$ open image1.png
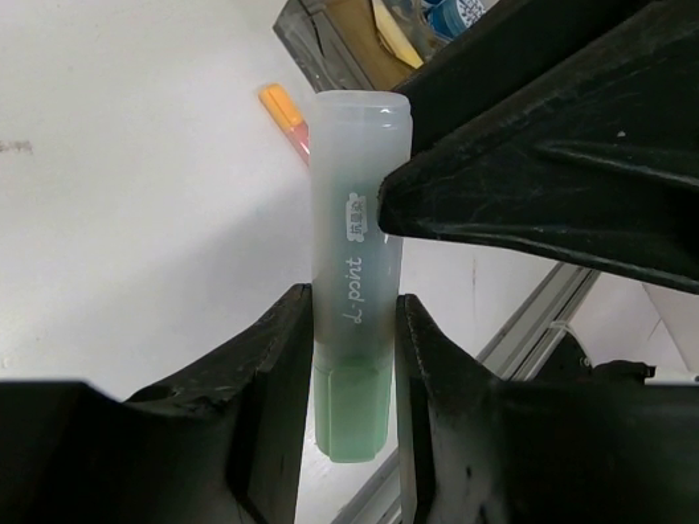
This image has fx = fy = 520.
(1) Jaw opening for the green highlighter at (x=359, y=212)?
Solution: approx. 2.2 cm
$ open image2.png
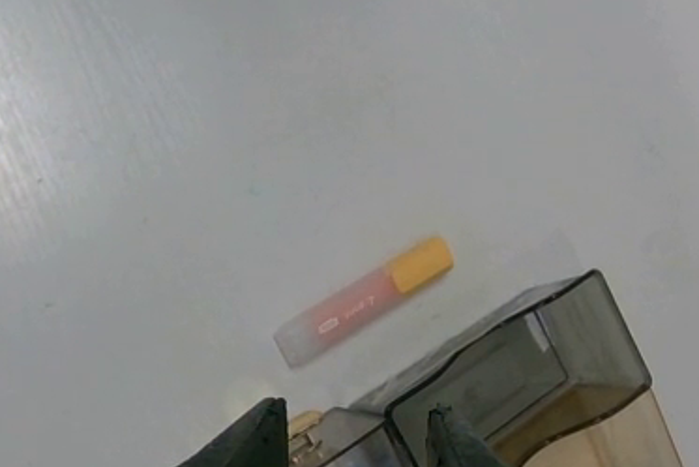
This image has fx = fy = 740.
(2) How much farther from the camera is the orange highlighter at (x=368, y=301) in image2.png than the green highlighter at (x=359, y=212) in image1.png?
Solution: 29.1 cm
